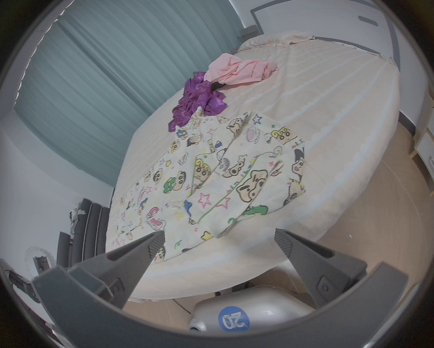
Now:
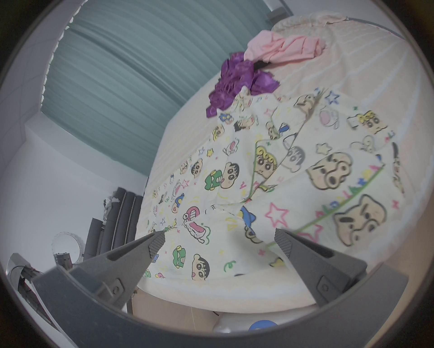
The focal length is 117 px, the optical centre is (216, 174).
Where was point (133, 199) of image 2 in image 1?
[99, 210]
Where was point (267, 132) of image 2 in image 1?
[208, 147]
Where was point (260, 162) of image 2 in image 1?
[198, 170]
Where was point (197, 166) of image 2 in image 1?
[158, 175]
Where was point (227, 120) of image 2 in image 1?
[182, 136]
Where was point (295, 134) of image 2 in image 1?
[225, 149]
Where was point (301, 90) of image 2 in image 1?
[240, 112]
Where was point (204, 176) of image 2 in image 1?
[163, 183]
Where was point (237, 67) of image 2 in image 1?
[197, 87]
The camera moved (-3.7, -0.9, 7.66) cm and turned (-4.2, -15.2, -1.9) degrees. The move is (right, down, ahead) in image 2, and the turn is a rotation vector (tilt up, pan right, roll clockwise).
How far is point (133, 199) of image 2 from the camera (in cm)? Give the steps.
In image 1: (99, 210)
Lens distortion: too large to triangulate
Depth ≈ 173.2 cm
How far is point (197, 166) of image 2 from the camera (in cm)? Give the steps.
In image 1: (158, 175)
Lens distortion: small
With the camera's turn undone = (158, 175) rotated by (4.2, 15.2, 1.9) degrees = (193, 165)
Shift in x = 193 - 197 = -4 px, too small to triangulate
Depth ≈ 31.5 cm
